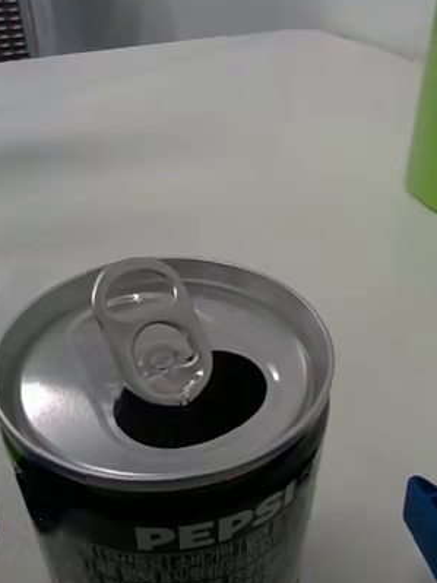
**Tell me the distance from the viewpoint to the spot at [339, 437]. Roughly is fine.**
Roughly 20 centimetres.

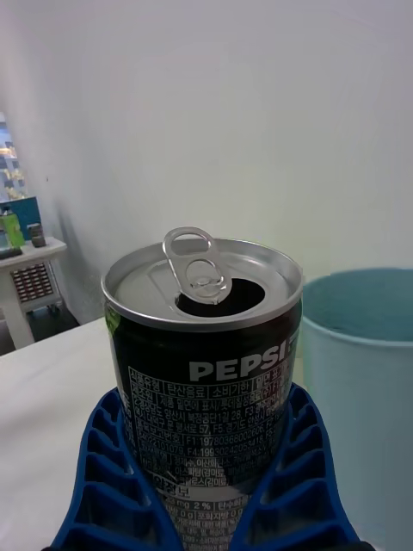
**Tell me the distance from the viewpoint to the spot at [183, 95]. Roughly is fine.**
Roughly 68 centimetres.

